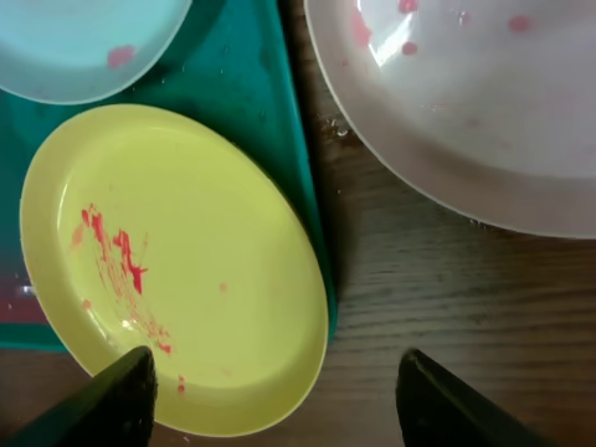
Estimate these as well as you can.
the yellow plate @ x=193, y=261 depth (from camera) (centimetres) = 22
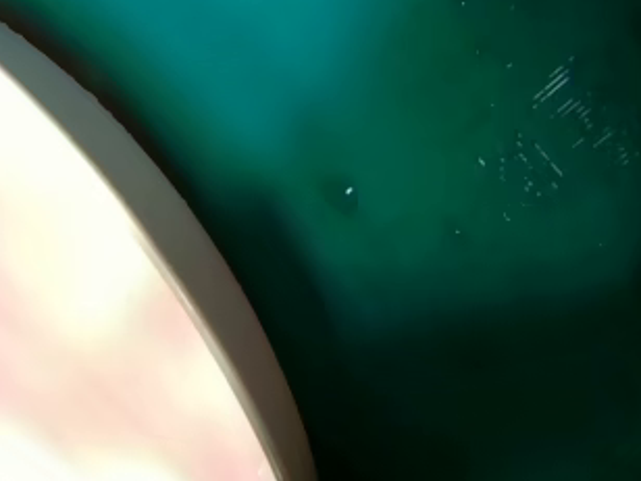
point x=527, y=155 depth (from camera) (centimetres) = 7
